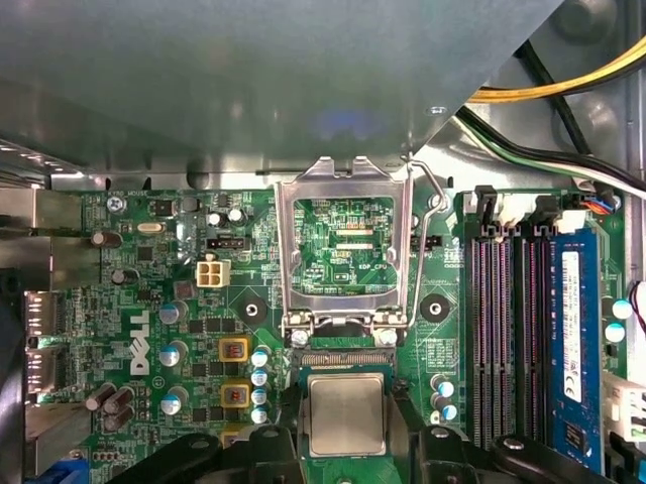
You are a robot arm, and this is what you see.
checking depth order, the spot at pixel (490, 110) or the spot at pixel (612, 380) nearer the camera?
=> the spot at pixel (612, 380)
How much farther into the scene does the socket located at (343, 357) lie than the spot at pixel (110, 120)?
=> 56 mm
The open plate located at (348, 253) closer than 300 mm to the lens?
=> yes
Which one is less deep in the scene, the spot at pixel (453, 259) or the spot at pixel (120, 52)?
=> the spot at pixel (120, 52)
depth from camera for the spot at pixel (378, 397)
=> 155 mm
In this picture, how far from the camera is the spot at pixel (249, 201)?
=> 164 mm
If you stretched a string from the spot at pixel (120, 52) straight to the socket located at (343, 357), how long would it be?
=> 127 mm
